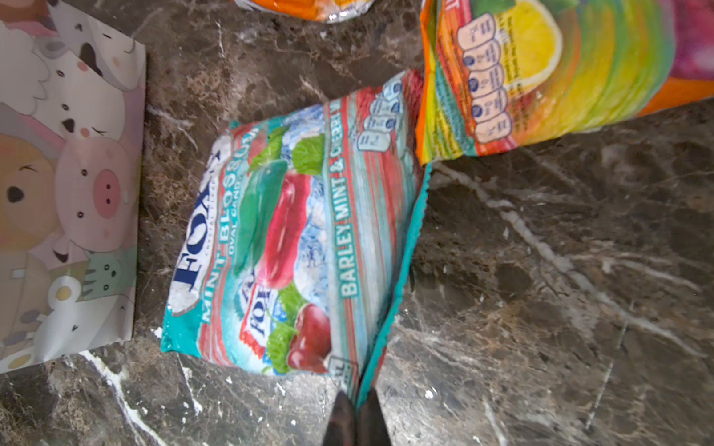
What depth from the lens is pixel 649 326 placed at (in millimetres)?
128

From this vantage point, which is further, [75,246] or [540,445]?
[75,246]

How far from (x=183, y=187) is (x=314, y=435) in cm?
17.9

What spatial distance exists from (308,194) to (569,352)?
0.137 metres

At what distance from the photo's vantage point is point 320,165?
124 millimetres

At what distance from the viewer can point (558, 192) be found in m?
0.141

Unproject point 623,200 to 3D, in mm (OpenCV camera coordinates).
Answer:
(119, -9, 133)

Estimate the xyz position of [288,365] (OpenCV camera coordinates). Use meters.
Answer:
(-0.025, 0.049, 0.108)

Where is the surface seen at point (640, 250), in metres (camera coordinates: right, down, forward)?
(0.124, 0.011, 0.130)

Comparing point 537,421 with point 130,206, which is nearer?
point 537,421

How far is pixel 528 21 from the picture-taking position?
0.095 m

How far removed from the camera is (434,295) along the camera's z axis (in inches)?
6.17

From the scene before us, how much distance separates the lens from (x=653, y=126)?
0.431 ft

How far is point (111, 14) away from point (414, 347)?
33.2 centimetres

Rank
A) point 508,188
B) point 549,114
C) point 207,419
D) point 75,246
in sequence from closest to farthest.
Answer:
point 549,114, point 508,188, point 75,246, point 207,419

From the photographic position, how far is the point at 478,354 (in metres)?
0.149

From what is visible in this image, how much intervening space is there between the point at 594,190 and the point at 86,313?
0.964 ft

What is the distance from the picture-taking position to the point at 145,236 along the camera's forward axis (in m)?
0.226

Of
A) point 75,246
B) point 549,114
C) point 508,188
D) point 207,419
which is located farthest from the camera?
point 207,419

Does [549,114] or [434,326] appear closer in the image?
[549,114]

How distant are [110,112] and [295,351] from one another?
20.2cm

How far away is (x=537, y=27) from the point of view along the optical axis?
94 millimetres

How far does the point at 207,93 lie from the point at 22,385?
0.311 meters
